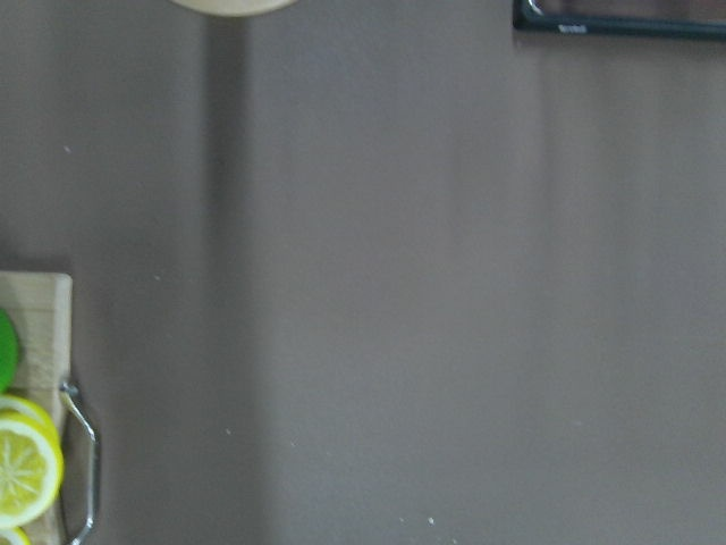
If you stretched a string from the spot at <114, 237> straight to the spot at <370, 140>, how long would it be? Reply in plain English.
My estimate is 161 millimeters.
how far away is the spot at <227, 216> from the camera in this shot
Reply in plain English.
It's about 309 millimeters away.
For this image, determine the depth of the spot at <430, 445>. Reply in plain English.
317 millimeters from the camera.
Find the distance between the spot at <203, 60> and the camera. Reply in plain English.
I'd say 307 millimeters.
